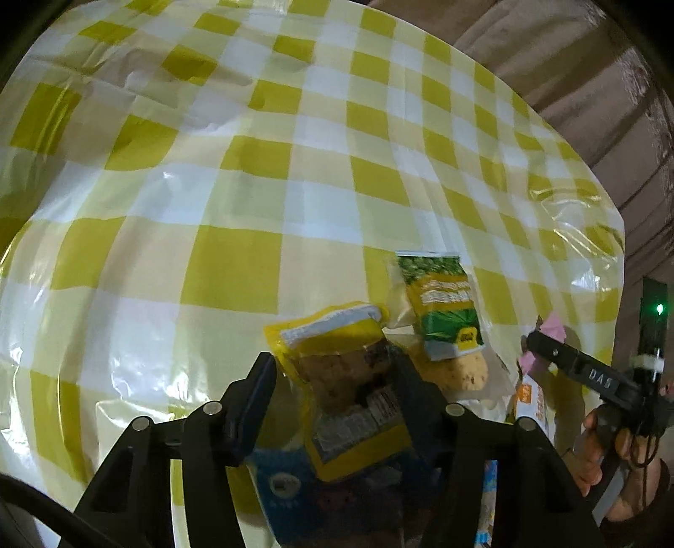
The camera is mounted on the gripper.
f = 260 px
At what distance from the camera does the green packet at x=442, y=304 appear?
14.0 centimetres
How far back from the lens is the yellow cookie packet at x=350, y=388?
10.7 centimetres
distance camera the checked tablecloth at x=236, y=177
17.3 centimetres
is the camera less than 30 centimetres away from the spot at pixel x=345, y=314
yep
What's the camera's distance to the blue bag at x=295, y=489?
8.2 centimetres
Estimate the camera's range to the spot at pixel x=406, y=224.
20.7 centimetres
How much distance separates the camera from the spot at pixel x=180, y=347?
11.4 centimetres
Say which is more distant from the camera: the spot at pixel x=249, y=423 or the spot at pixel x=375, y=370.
the spot at pixel x=375, y=370
